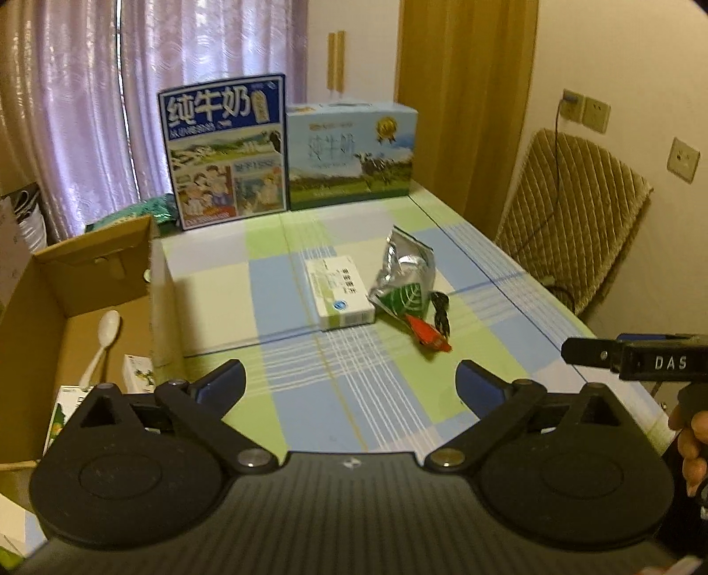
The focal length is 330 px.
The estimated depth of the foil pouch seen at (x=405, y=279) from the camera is 43.0 centimetres.
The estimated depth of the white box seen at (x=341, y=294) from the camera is 42.9 centimetres.
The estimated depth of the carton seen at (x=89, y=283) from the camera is 37.0 centimetres.
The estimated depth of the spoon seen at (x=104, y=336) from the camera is 35.3 centimetres.
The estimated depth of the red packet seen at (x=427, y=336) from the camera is 35.8 centimetres.
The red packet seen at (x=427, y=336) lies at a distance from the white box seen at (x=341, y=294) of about 12.9 centimetres.
